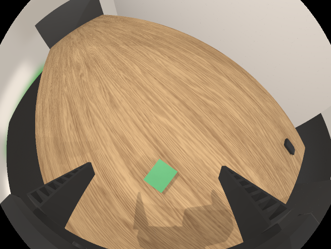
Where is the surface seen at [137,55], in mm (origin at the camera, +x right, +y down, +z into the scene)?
(-77, -193, 272)

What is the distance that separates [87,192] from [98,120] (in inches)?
5.68

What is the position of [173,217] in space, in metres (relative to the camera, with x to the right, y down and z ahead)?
(0.013, 0.146, 0.138)

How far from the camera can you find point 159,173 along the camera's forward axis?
5.94 inches

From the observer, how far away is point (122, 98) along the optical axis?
0.714 ft

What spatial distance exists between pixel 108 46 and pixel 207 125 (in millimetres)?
416

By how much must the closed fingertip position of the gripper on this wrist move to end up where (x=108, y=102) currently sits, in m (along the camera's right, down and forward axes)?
(-0.110, -0.083, 0.137)

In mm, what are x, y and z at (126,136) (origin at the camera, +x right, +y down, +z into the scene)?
(-67, 21, 188)

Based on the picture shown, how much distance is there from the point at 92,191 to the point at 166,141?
0.164m

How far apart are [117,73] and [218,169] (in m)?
0.300

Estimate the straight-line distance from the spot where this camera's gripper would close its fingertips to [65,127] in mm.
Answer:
260

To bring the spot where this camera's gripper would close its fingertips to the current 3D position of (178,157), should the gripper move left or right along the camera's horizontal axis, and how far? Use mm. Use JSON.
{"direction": "right", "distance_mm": 30}

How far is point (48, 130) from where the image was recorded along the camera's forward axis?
19.8 cm

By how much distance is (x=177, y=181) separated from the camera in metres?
0.160

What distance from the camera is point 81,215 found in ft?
0.424

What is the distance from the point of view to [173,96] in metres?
0.215

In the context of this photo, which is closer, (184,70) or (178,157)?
(178,157)

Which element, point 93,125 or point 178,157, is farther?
point 93,125

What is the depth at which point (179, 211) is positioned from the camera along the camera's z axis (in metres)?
0.141

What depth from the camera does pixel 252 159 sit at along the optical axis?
0.165 meters

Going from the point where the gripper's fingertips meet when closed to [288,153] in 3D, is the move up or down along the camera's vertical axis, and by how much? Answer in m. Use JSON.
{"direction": "down", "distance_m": 0.036}

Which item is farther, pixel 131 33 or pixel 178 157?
pixel 131 33

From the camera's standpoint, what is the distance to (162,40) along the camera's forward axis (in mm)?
302

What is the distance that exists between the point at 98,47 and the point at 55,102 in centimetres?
25.5

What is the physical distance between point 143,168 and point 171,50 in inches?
11.85
